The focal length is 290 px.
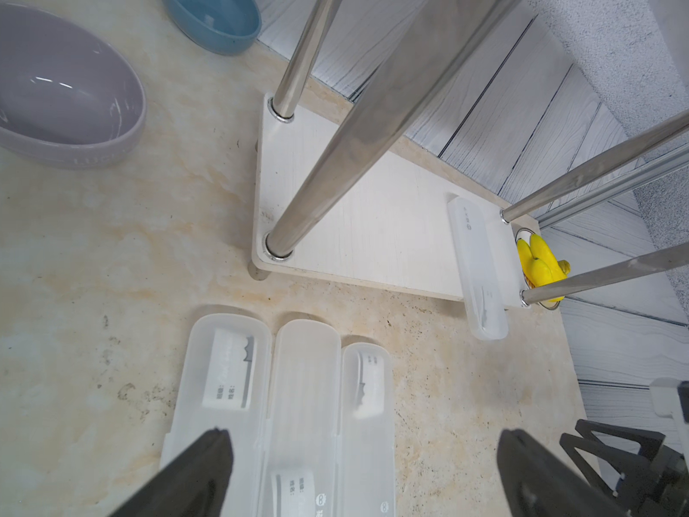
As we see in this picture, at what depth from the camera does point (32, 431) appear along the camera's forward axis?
202 millimetres

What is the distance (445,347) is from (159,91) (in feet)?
1.61

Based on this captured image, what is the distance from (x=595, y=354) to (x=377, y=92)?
0.87m

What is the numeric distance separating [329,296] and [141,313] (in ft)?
0.63

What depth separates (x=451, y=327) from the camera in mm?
473

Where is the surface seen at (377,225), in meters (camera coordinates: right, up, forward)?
(0.043, 0.037, 0.365)

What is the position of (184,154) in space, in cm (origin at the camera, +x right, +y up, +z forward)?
(-17.3, 10.5, 32.8)

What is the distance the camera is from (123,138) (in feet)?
0.79

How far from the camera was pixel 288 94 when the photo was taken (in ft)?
1.04

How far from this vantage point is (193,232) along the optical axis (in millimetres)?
305

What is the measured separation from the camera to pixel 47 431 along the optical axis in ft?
0.68

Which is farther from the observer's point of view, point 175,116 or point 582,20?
point 582,20

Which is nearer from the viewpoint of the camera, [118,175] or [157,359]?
[157,359]

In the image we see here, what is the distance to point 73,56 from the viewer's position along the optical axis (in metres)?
0.26

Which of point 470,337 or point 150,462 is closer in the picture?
point 150,462

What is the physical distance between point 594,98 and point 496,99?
0.19 m

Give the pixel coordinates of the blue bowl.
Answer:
(219, 23)

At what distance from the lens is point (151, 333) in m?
0.26
